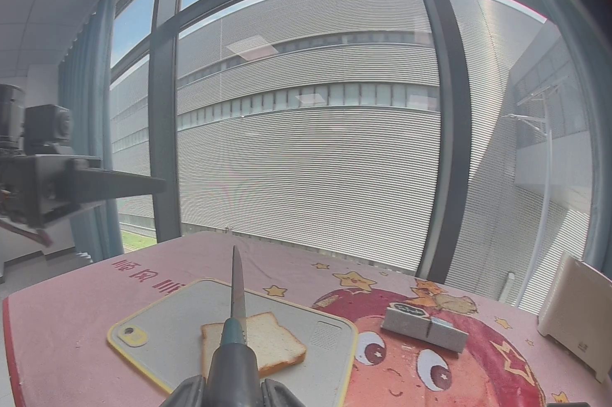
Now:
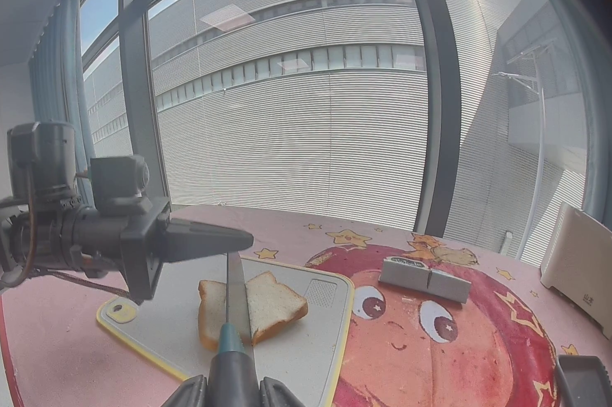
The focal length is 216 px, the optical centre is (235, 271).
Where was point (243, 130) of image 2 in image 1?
[258, 158]
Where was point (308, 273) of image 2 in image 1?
[314, 315]
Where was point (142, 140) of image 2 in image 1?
[160, 156]
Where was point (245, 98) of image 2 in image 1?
[264, 128]
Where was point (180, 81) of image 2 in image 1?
[201, 104]
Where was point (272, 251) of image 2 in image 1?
[281, 289]
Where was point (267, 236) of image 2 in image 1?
[276, 273]
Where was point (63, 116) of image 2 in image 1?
[86, 122]
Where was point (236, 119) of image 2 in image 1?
[253, 147]
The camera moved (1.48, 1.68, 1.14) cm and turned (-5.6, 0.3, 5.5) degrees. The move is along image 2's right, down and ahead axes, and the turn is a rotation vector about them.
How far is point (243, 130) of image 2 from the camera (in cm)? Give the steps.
Same point in image 1: (258, 158)
Lens distortion: too large to triangulate
Estimated depth ≈ 90.5 cm
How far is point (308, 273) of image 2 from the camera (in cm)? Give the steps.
Same point in image 1: (314, 315)
Lens distortion: small
Without the rotation = (314, 315) rotated by (5.6, -0.3, -5.5) degrees = (314, 286)
Disparity in y = 286 − 273 = 13 px
Pixels from centre = 286 − 271 = 15 px
Depth = (focal length × move down − pixels from centre × move ahead) ÷ disparity = (216 × 1.68 − 15 × 1.14) ÷ 13 = (362.88 − 17.1) ÷ 13 = 345.78 ÷ 13 = 26.6 cm
